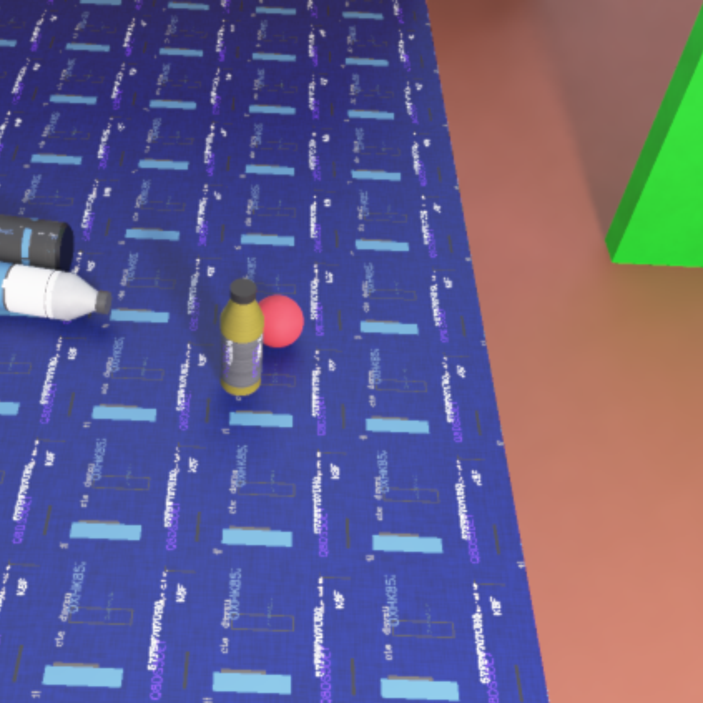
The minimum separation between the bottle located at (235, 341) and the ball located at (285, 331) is 26 mm.
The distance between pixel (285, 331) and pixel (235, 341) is 104 mm.
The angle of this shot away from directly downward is 43°.
